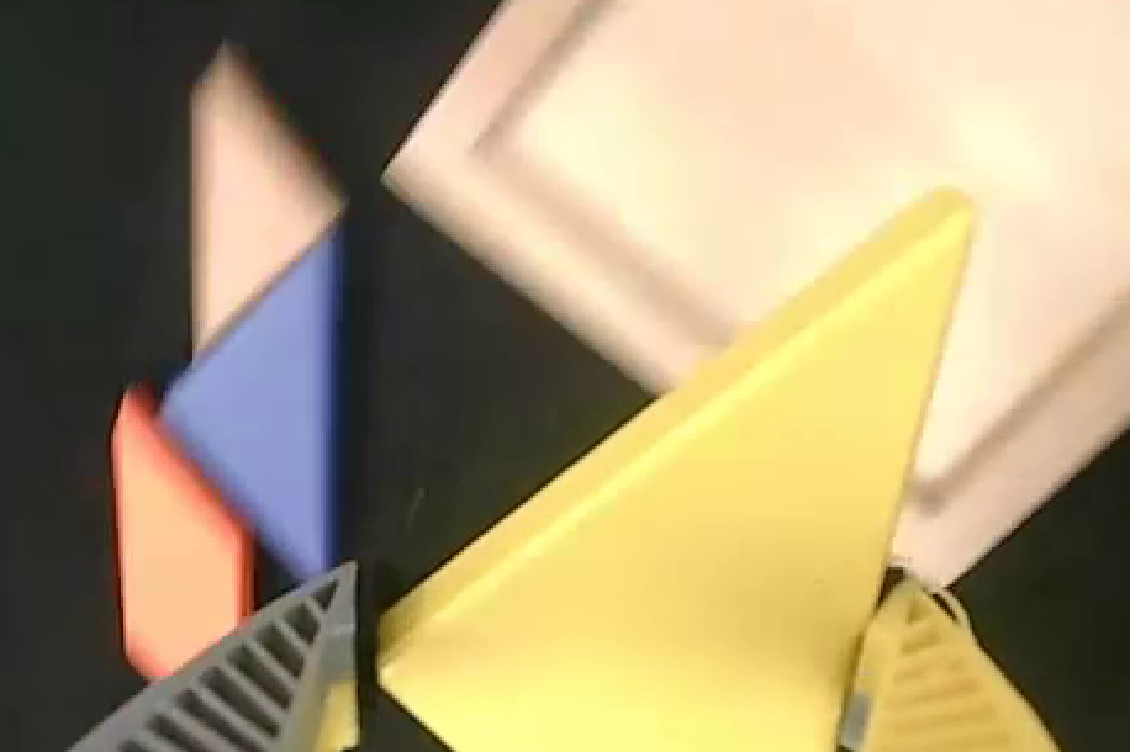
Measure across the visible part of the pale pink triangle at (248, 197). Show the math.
True size ≈ 2.7 cm
Opposite edges: (193, 198), (339, 196)
Apparent size = √((339 - 193)² + (198 - 196)²) = 146 px
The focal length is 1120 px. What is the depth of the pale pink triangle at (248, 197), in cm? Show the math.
Distance = focal length × true size / apparent size = 1120 × 2.7 / 146 = 20.7 cm
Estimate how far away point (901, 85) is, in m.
0.177
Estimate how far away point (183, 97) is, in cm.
20.4
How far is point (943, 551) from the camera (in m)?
0.196
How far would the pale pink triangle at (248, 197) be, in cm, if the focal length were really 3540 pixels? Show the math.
Distance = focal length × true size / apparent size = 3540 × 2.7 / 146 = 65.5 cm
